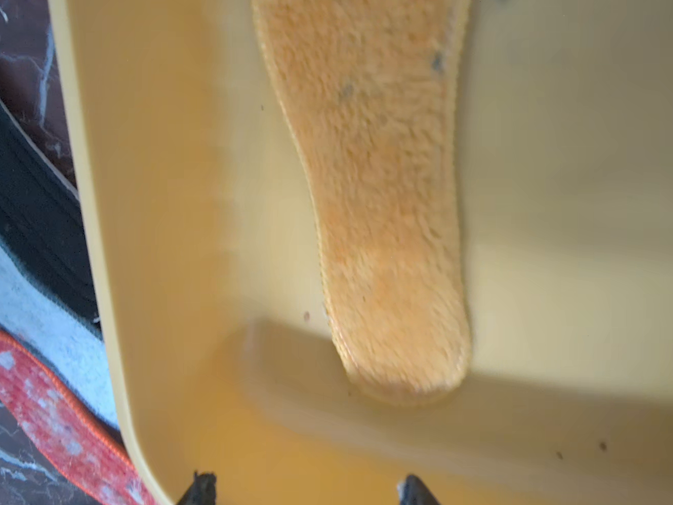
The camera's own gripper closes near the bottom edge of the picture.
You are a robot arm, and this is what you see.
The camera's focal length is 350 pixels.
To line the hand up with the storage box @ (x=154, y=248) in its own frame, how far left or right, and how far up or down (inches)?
Left: 2.2 in and up: 1.7 in
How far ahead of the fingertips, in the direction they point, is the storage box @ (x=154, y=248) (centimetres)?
Approximately 5.8 cm
